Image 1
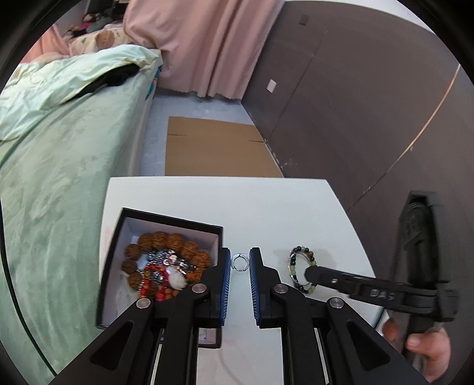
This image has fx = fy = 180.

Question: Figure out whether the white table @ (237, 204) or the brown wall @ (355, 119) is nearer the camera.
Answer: the white table

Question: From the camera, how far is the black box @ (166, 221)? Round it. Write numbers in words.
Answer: seventeen centimetres

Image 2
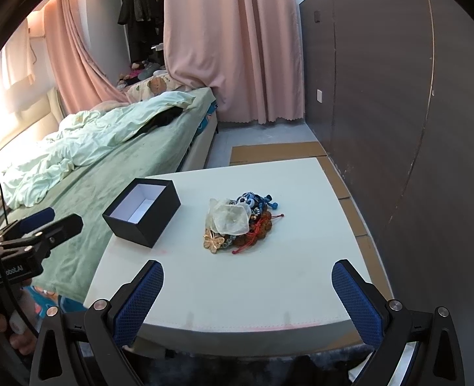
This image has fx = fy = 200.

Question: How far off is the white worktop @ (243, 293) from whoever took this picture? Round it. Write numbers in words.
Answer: twenty-three centimetres

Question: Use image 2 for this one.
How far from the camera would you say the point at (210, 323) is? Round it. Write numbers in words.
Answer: twenty-one centimetres

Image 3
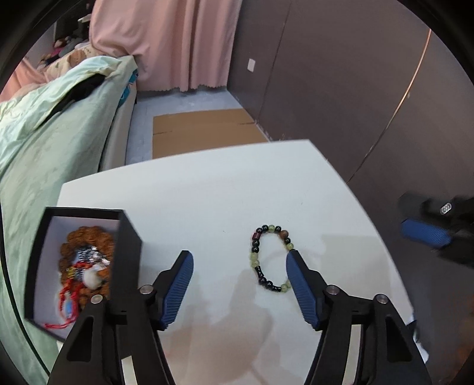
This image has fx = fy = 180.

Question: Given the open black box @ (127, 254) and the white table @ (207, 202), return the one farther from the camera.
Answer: the white table

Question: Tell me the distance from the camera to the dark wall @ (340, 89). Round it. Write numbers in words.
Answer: fifty centimetres

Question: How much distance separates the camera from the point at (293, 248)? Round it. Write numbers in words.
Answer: nineteen centimetres

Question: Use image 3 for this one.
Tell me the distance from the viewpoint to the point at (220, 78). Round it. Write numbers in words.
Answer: one hundred thirty-one centimetres

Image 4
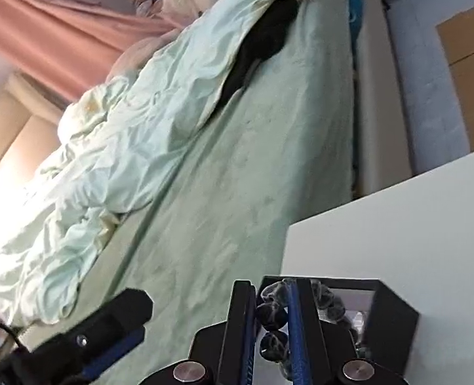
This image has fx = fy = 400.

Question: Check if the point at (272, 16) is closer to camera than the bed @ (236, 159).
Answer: no

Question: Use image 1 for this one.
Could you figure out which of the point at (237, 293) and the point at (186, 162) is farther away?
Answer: the point at (186, 162)

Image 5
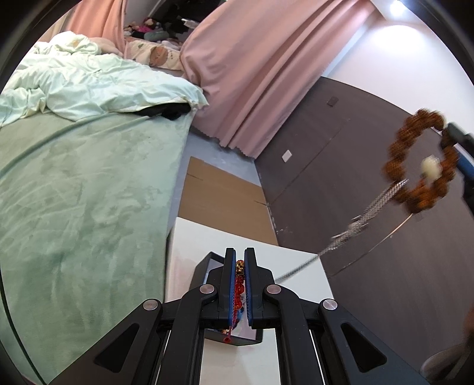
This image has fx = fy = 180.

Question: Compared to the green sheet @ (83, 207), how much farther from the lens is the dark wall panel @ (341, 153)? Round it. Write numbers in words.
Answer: seventy-four centimetres

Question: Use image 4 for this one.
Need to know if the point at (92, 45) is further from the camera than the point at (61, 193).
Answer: yes

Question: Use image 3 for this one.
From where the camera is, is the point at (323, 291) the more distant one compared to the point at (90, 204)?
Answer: no

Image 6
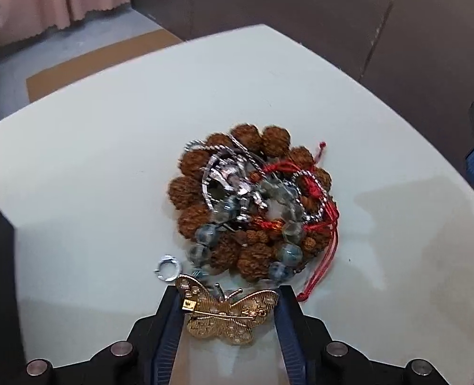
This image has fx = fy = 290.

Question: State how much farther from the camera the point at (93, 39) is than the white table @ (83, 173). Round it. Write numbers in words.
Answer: ninety-eight centimetres

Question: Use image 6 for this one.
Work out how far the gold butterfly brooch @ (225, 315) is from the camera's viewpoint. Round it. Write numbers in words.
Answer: eleven centimetres

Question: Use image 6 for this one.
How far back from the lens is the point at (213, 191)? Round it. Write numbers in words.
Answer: fourteen centimetres

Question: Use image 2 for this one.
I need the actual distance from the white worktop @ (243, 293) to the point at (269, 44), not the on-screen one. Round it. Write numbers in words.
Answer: one hundred seventy centimetres

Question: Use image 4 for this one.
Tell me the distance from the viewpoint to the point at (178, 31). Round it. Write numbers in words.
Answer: one hundred seventy-eight centimetres

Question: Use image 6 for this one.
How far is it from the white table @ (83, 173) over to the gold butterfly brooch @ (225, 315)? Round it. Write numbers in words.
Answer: twelve centimetres

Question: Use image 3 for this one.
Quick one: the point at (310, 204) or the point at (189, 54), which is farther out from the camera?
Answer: the point at (189, 54)

